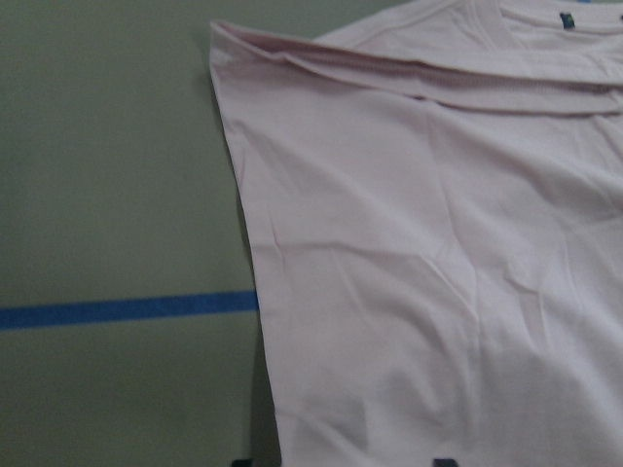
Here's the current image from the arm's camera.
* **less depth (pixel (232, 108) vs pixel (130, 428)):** Pixel (130, 428).
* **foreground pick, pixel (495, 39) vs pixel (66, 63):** Pixel (66, 63).
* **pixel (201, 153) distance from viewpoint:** 23.2 centimetres.
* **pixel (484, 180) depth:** 24.8 centimetres.
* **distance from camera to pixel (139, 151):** 22.7 centimetres.
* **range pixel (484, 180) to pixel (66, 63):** 23.1 centimetres.
